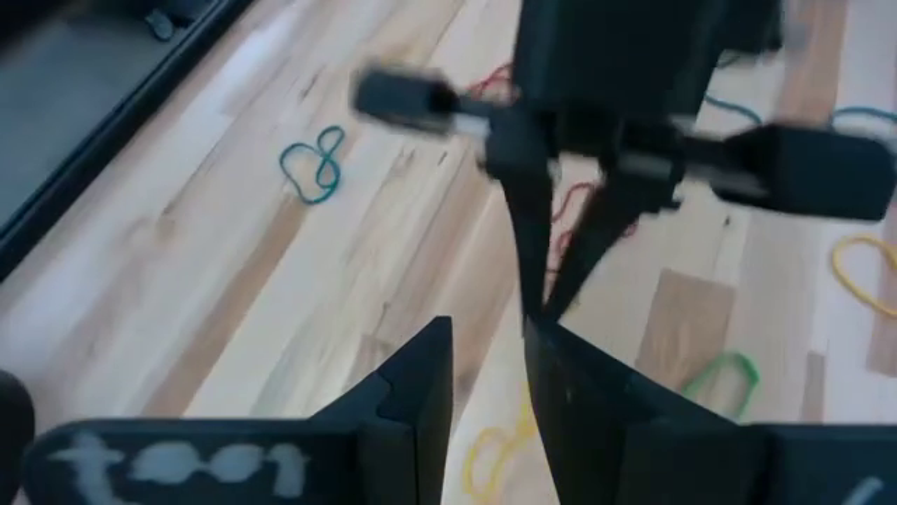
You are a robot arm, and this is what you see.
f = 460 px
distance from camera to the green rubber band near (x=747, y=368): 268 mm
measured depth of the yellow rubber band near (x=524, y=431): 270 mm
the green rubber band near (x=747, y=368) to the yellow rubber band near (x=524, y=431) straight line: 138 mm
